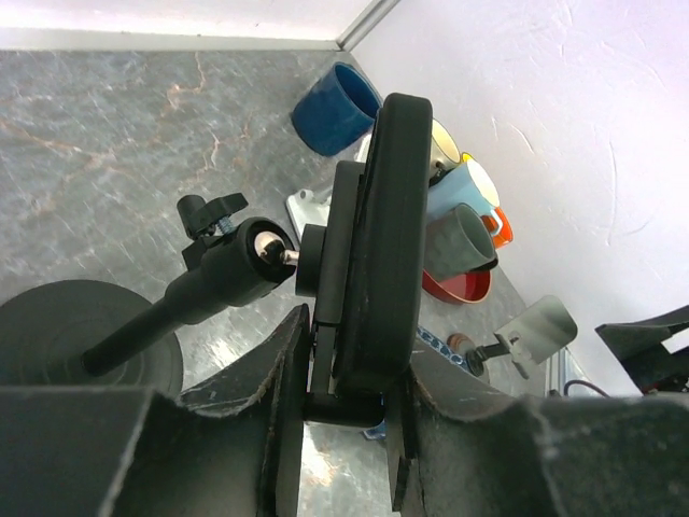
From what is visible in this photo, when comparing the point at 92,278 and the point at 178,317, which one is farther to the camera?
the point at 92,278

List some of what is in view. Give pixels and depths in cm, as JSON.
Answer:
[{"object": "phone", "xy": [391, 215], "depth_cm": 9.1}]

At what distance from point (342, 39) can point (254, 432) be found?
2.935 ft

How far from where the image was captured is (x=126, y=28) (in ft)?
1.33

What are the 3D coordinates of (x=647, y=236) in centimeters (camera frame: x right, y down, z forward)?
(55.3, -4.4, 77.8)

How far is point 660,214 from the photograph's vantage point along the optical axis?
0.76 meters

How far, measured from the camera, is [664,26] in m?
0.65

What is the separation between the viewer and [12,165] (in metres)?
0.27

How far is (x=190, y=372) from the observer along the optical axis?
29.6 cm

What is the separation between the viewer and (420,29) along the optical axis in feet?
2.58

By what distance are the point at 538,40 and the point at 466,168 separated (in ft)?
1.04

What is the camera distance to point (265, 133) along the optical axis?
0.49 metres

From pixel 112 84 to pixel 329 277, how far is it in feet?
1.15

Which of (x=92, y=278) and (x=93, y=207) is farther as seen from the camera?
(x=93, y=207)

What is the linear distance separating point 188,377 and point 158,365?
0.095 feet

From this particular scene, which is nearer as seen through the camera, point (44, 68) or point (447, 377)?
point (447, 377)

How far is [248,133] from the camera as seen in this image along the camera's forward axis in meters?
0.47

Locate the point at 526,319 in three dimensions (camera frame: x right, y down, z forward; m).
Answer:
(0.225, 0.076, 0.536)
